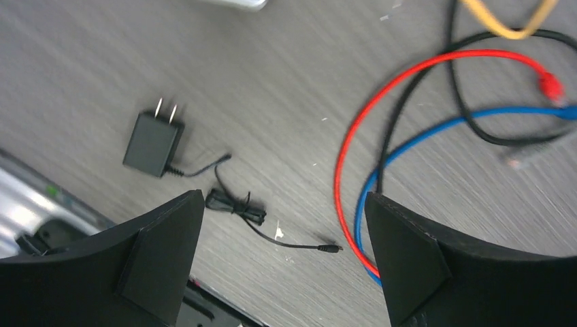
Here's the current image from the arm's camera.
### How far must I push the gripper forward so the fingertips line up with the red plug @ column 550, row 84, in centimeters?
15.4 centimeters

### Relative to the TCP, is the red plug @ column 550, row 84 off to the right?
yep

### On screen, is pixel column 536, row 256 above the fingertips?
nope

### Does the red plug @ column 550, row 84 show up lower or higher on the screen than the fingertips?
higher

